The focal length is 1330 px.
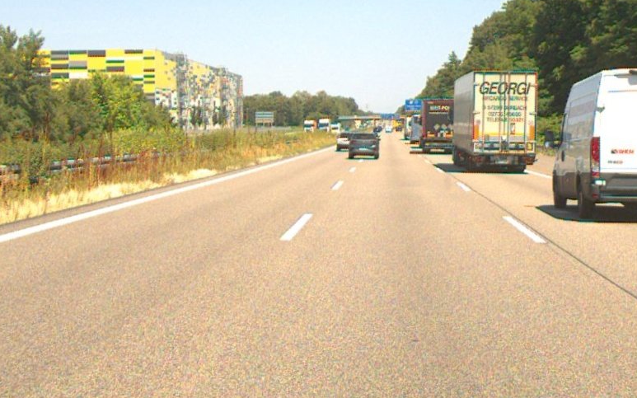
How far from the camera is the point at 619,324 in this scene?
10.9 metres

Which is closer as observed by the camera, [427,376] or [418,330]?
[427,376]

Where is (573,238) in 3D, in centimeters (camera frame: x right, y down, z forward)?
(382, 58, 1983)

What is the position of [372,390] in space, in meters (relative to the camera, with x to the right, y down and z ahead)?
(0.34, 1.12, 8.26)

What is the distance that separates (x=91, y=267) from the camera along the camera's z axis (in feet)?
52.0

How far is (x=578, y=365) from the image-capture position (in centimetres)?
914

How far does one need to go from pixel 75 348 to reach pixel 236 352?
4.08 feet

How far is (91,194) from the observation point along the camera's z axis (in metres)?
30.5

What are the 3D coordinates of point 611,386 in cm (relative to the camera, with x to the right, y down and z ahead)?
(182, 112, 824)

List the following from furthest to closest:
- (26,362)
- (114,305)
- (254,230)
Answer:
1. (254,230)
2. (114,305)
3. (26,362)

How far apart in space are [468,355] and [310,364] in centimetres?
120

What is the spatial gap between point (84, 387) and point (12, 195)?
2001 cm

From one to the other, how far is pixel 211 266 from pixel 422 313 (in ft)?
15.9

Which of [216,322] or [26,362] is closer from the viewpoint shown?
[26,362]

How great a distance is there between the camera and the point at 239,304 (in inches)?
488

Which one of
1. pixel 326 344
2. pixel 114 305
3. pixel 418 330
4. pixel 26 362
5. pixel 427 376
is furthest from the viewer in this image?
pixel 114 305

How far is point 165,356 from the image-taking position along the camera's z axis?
9.46m

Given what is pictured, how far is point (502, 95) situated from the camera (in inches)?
2065

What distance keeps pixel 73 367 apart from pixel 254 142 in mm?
65137

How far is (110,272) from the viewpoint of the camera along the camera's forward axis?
15248mm

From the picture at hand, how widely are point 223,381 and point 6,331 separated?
280 cm

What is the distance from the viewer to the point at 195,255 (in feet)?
56.3

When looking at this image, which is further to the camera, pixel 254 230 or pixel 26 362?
pixel 254 230
